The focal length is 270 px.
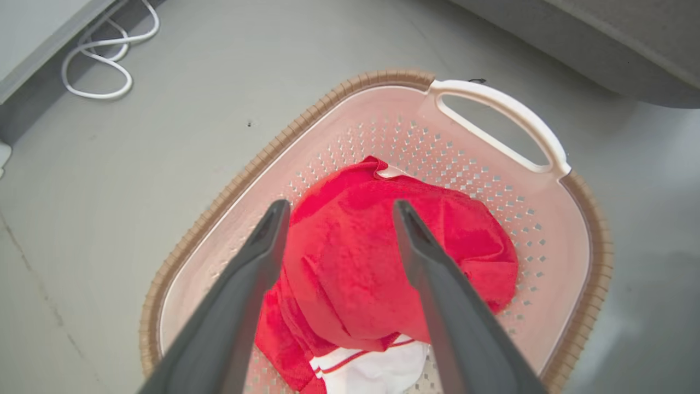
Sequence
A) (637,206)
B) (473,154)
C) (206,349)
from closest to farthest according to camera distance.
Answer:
(206,349) → (473,154) → (637,206)

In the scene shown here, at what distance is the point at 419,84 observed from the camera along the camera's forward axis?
0.714 feet

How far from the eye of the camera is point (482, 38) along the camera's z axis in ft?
1.275

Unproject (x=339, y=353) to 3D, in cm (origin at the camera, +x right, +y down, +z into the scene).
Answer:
(-0.9, 14.3, 22.9)

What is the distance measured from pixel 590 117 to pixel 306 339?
1.429 feet

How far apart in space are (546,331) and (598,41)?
1.016 ft

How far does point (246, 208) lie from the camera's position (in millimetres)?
228

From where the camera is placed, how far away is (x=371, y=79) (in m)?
0.219

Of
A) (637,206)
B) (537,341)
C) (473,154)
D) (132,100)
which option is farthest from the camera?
(132,100)

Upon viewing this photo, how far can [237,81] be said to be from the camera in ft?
1.326

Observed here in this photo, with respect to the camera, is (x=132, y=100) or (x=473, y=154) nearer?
(x=473, y=154)

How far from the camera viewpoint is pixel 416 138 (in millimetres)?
270

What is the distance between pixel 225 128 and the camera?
0.385 metres

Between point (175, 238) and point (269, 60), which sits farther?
point (269, 60)

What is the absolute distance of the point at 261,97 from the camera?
0.394m

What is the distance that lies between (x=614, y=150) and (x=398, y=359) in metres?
0.372

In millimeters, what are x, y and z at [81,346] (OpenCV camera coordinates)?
(-346, 202, 319)

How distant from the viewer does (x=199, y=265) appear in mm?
213

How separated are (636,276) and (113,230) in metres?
0.660

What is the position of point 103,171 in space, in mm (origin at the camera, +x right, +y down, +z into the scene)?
(-365, -25, 379)

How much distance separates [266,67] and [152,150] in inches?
8.17
